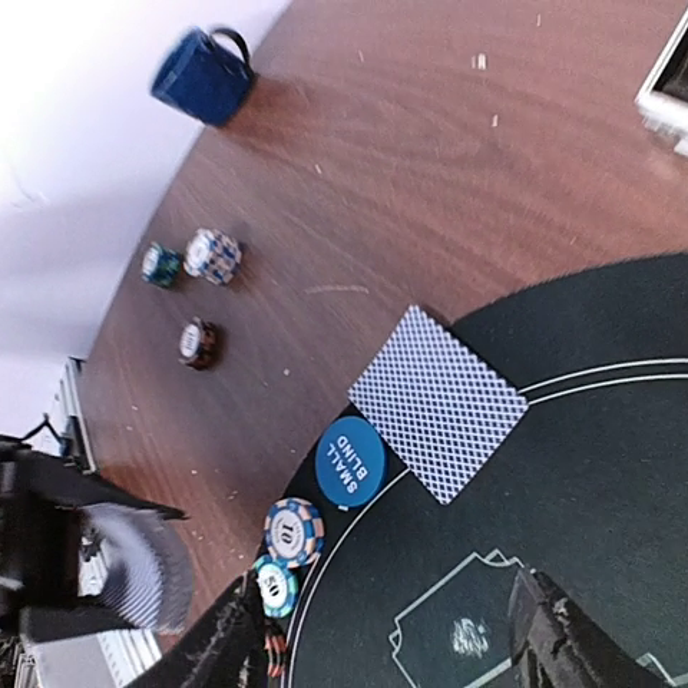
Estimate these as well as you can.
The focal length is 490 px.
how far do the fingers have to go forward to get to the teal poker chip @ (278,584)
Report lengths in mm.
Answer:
116 mm
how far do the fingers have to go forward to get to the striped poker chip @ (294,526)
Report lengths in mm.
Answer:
131 mm
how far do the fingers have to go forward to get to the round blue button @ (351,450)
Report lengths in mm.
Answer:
146 mm
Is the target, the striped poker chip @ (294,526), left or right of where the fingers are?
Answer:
Left
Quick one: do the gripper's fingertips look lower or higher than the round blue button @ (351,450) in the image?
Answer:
Lower
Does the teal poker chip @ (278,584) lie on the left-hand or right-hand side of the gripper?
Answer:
Left
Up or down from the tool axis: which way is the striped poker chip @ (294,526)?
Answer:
Down
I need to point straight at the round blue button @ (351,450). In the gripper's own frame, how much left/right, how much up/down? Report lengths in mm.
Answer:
19 mm left and 69 mm down
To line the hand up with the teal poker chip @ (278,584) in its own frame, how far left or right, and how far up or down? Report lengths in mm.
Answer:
63 mm left and 148 mm down
